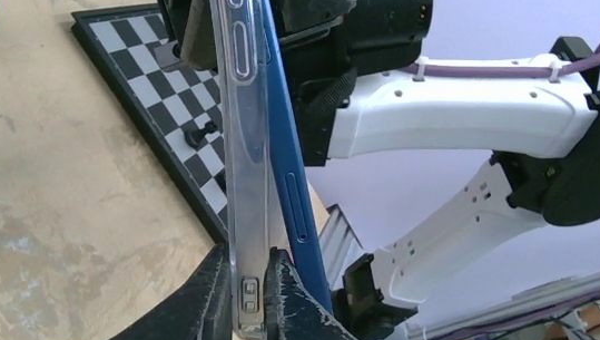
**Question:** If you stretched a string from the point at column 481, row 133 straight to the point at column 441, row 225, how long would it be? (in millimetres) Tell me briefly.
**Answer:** Just about 171 millimetres.

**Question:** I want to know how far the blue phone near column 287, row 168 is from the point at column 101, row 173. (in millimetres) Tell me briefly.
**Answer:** roughly 372 millimetres

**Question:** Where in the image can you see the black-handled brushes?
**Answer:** I don't see the black-handled brushes anywhere in the frame.

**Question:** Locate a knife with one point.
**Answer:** This photo doesn't show any knife.

